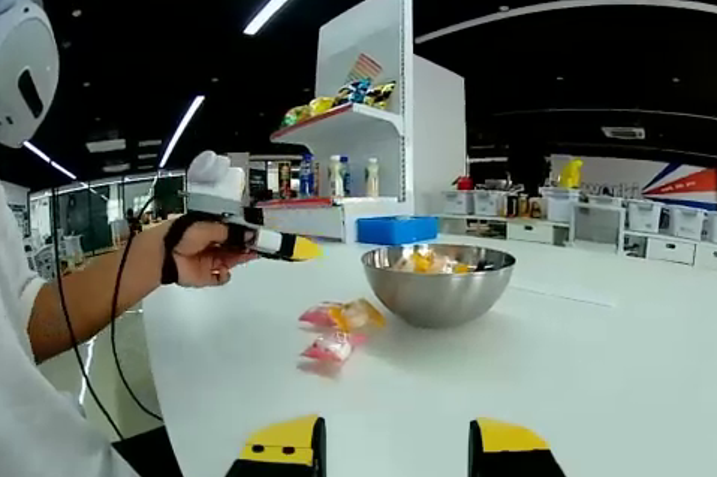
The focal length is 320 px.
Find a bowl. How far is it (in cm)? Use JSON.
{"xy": [437, 283], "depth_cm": 32.0}
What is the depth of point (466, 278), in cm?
31.9
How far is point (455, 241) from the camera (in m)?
1.172
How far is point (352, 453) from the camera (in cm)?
18.8
